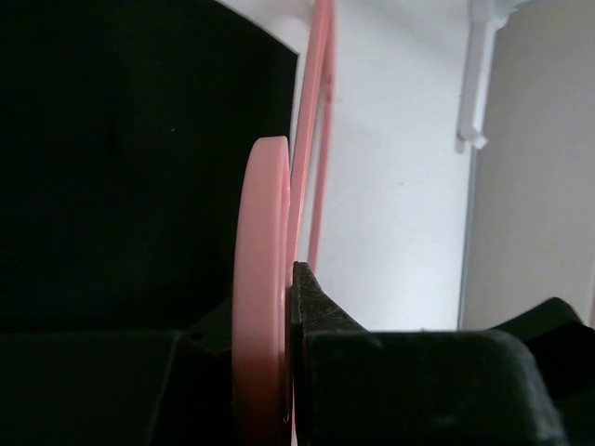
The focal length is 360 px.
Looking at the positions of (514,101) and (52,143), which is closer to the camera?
(52,143)

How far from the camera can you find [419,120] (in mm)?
400

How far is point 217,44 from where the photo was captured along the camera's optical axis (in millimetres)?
215

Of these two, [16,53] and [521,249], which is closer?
[16,53]

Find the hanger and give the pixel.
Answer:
[263,232]

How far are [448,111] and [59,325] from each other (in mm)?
448

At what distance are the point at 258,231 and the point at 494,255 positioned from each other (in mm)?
581

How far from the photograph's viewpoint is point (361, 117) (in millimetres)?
330

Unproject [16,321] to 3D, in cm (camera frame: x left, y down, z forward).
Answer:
(12.0, 3.9, 15.3)

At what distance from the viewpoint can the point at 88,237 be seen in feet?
0.561

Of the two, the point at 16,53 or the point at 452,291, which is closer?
the point at 16,53

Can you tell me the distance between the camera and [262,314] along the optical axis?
6.4 cm

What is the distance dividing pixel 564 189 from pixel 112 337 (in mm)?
610

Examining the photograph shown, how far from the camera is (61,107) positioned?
159 millimetres

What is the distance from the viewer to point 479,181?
568mm

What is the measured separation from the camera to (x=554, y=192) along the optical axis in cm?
50.9

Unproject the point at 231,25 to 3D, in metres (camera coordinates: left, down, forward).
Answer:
(0.043, -0.125, 0.222)

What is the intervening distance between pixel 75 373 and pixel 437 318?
1.659 ft
